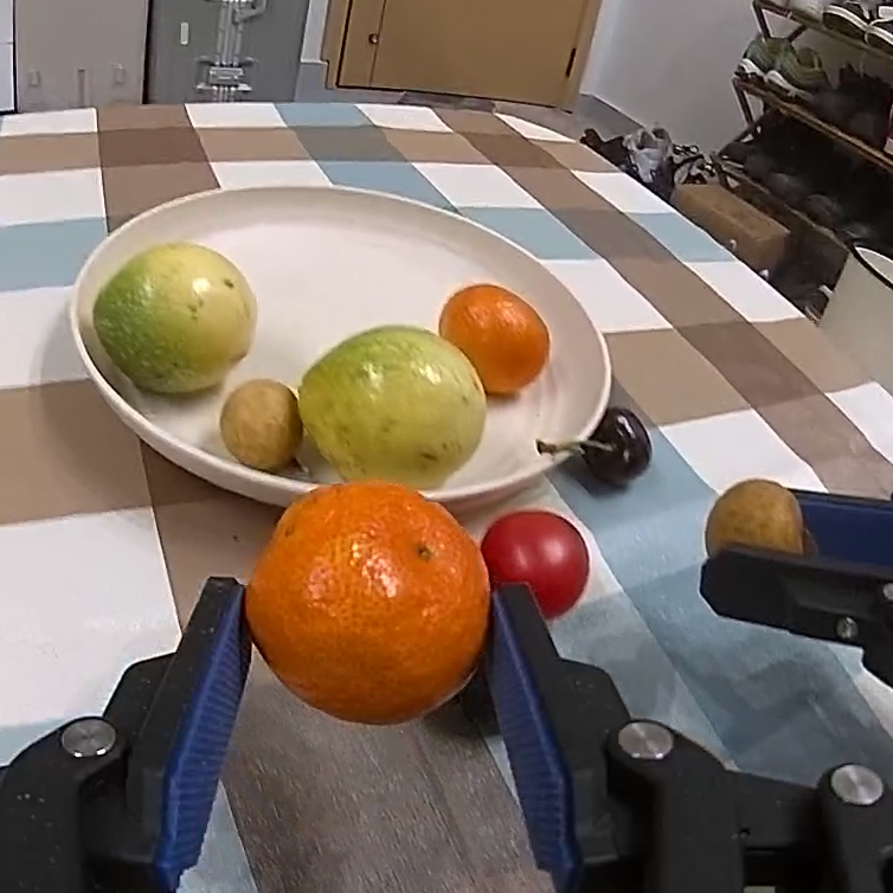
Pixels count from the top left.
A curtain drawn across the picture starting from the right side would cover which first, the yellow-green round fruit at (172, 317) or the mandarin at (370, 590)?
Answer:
the mandarin
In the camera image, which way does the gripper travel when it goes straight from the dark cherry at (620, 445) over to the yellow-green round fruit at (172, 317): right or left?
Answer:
left
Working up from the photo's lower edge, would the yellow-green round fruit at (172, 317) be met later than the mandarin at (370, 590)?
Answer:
yes
